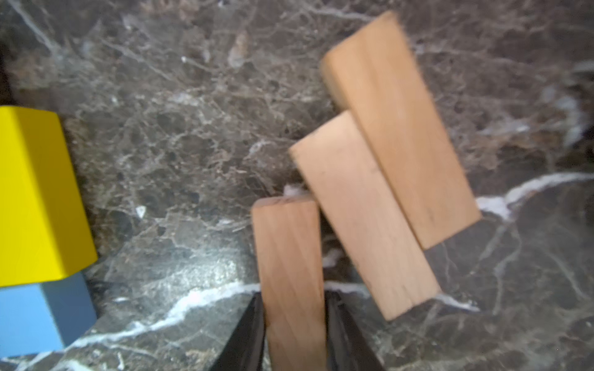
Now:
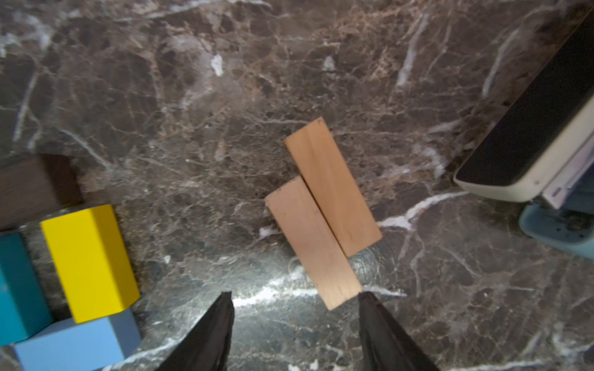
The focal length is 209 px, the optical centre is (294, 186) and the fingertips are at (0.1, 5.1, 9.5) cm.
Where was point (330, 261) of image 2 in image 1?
[393, 249]
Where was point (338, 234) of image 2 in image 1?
[411, 212]
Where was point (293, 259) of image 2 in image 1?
[328, 238]
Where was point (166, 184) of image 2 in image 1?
[147, 93]
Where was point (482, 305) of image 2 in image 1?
[579, 338]
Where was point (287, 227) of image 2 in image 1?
[325, 191]
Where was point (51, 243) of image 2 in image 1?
out of view
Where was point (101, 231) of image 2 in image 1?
[31, 151]
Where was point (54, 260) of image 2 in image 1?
out of view
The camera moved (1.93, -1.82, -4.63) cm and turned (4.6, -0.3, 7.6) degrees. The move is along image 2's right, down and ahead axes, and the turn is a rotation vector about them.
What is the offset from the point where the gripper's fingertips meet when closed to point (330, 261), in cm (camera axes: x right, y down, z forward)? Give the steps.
In image 1: (393, 249)
Lens distortion: small
Without the rotation = (393, 249) rotated by (-4.6, 0.3, -7.6) degrees = (406, 254)
Shift in x = 406 - 330 = 76 px
Pixels from centre = 406 - 294 = 112 px
Depth = (focal length * move right - pixels from centre * move ahead) / shift = (209 * 1.93 - 112 * (-4.63)) / 76 = (403.37 - (-518.56)) / 76 = 921.93 / 76 = 12.1 cm
Right of the camera: about 2.1 cm
Down from the camera: about 4.1 cm
From the fingertips = (right, down, depth) - fingertips = (2.1, 4.1, 12.1) - (0.1, 5.1, 9.5) = (2.0, -1.0, 2.6) cm
Between the fingers? no
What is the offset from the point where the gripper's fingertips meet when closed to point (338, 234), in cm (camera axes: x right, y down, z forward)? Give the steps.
In image 1: (411, 212)
Lens distortion: small
Without the rotation = (411, 212) rotated by (-4.6, 0.3, -7.6) degrees = (417, 213)
Shift in x = 417 - 338 = 79 px
Pixels from centre = 417 - 294 = 123 px
Depth = (focal length * move right - pixels from centre * move ahead) / shift = (209 * 1.93 - 123 * (-4.63)) / 79 = (403.37 - (-569.49)) / 79 = 972.86 / 79 = 12.3 cm
Right of the camera: about 2.6 cm
Down from the camera: about 2.6 cm
From the fingertips = (right, down, depth) - fingertips = (2.6, 2.6, 12.3) - (0.1, 5.1, 9.5) = (2.5, -2.5, 2.8) cm
Between the fingers? no
